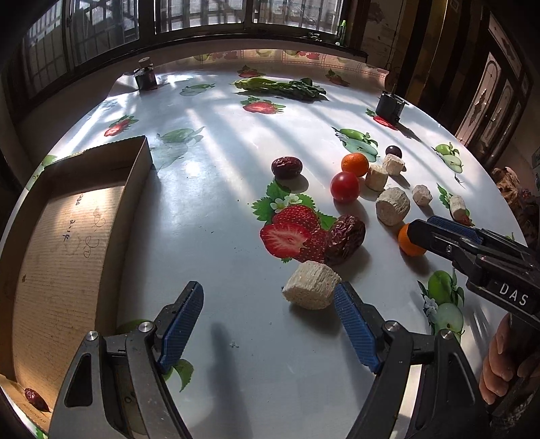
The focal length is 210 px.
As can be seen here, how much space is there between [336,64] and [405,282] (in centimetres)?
65.4

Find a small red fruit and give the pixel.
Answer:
(34, 398)

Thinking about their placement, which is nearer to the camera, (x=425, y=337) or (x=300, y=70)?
(x=425, y=337)

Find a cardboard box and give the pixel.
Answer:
(64,236)

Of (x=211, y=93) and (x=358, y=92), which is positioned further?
(x=358, y=92)

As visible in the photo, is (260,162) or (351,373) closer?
(351,373)

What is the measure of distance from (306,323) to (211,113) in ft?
1.05

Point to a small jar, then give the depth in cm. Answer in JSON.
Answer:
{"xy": [145, 76], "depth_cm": 37.1}

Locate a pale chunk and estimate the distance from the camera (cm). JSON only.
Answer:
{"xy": [312, 285], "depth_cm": 11.6}

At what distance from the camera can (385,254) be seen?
0.540 ft

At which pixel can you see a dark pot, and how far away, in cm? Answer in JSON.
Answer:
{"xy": [390, 106], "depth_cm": 33.5}

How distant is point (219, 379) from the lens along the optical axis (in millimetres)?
102

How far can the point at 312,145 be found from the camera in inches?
9.85

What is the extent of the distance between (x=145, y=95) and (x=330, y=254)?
0.54 meters

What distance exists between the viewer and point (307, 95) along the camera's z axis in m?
0.35

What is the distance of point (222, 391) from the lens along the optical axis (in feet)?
0.32

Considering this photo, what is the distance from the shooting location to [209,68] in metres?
0.45

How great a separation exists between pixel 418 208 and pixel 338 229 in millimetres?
145

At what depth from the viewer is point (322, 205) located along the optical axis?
191 mm

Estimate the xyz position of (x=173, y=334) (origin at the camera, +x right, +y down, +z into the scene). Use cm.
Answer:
(-4.0, 4.4, 7.2)

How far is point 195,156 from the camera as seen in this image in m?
0.22

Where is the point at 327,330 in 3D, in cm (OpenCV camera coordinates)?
(4.0, 7.1, 12.6)
